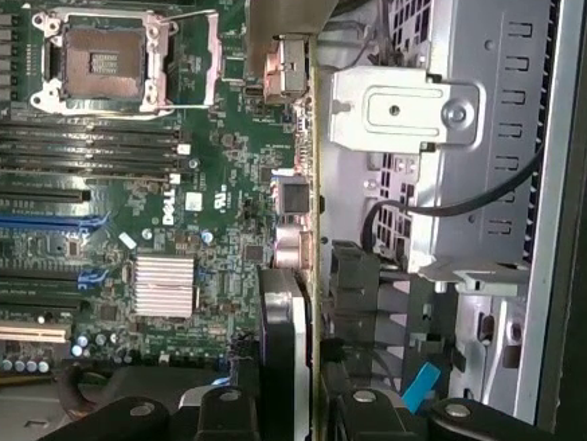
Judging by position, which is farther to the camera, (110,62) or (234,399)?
(110,62)

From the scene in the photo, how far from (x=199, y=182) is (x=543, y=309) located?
232 millimetres

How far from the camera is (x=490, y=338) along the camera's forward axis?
31.4cm

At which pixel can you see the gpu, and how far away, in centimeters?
(286, 303), 14.0 centimeters

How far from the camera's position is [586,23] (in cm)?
24.1

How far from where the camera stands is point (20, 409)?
35.0 cm

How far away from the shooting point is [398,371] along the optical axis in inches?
12.90

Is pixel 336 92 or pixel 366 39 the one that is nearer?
pixel 336 92

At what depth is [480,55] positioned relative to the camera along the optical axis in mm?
305

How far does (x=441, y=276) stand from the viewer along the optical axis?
0.27 m

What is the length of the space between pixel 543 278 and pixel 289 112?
19.9cm

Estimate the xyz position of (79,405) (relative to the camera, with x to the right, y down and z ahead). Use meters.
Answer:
(-0.134, 0.116, 0.325)

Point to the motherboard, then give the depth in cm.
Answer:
(167, 182), 34.6 cm

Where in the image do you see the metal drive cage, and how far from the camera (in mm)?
(434, 129), 308 mm

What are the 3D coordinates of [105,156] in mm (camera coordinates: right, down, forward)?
(-134, -46, 369)

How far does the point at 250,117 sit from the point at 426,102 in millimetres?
128

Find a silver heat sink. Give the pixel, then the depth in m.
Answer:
[167,283], 0.380 m

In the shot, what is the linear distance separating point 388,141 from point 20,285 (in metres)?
0.28

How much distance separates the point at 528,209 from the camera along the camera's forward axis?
32.1 cm

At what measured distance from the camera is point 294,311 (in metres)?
0.14

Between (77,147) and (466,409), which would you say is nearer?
(466,409)
